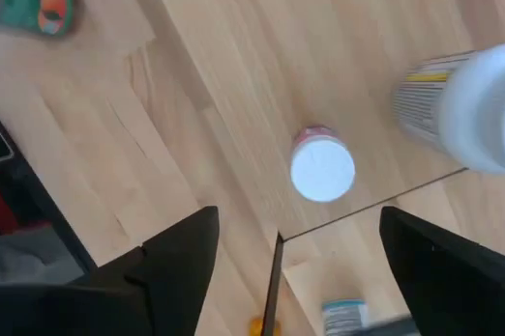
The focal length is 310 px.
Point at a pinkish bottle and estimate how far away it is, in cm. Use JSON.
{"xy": [322, 170], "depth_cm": 18.6}
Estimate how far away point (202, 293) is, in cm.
9.0
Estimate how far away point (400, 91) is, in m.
0.237
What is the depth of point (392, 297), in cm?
34.3
